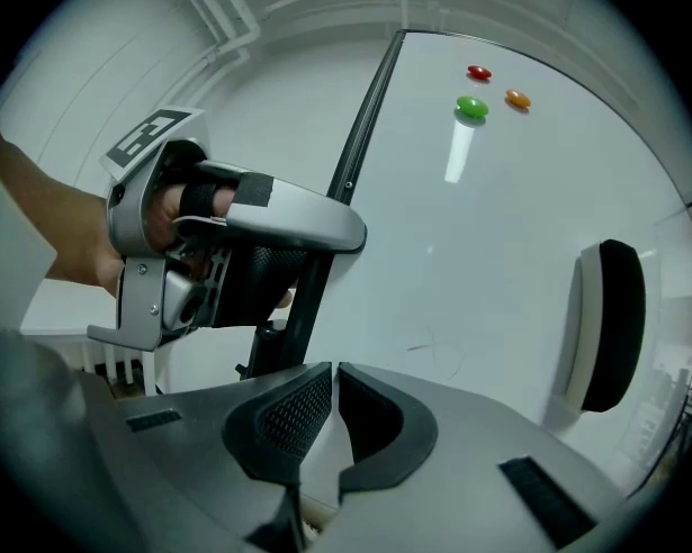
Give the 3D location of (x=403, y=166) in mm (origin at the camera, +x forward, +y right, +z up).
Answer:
(117, 45, 86)

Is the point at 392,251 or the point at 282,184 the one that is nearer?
the point at 282,184

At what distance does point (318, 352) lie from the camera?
0.115m

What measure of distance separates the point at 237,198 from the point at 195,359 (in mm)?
970

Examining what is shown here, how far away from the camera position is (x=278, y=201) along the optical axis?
0.269 feet

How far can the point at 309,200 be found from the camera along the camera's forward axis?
0.285 feet

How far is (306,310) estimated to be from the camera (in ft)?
0.386

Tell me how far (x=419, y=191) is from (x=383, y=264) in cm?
6.1

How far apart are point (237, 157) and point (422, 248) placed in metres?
1.073

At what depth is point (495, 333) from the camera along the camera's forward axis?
7.8 centimetres

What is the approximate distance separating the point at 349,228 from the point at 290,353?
0.096 meters

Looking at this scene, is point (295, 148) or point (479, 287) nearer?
point (479, 287)

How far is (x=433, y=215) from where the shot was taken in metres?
0.106

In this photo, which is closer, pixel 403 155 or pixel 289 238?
pixel 289 238

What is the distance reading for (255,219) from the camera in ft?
0.256

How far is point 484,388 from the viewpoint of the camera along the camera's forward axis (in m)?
0.072

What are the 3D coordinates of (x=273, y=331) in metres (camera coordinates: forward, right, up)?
(0.125, -0.057, -0.043)
